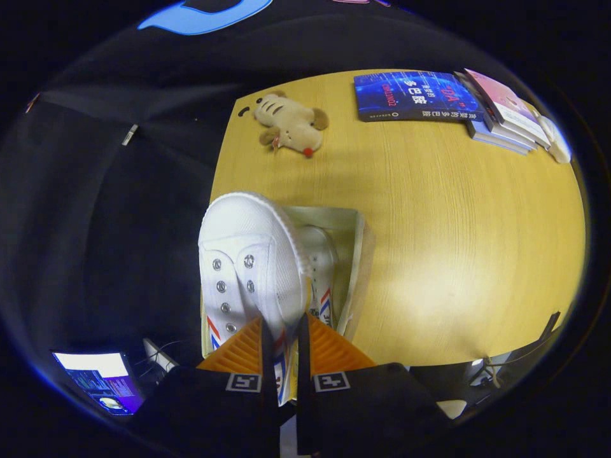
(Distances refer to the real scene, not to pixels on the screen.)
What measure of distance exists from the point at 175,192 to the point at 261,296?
0.83 m

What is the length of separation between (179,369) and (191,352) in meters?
0.96

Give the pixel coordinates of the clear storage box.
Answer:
(352,266)

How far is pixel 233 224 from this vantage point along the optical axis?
134 millimetres

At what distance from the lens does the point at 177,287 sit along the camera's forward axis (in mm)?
710

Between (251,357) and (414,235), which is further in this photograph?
(414,235)

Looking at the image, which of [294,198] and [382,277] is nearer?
[382,277]

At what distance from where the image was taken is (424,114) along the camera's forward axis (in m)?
0.30

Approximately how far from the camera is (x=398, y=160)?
352 mm

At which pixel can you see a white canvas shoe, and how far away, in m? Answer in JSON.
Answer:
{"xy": [246, 266], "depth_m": 0.127}

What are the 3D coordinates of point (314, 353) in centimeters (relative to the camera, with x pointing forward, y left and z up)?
(8.8, -0.6, -7.2)

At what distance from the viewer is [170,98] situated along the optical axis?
52.4 centimetres

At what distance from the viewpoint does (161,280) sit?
659mm

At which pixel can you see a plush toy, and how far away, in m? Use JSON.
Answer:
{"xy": [291, 124], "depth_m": 0.386}

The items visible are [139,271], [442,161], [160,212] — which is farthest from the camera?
[160,212]

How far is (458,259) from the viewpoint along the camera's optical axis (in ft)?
0.92

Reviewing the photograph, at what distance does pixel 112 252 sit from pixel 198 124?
692 millimetres

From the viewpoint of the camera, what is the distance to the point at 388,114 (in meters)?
0.34

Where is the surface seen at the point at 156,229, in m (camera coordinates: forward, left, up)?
(0.664, 0.577, 0.002)

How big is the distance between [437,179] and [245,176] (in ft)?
1.42
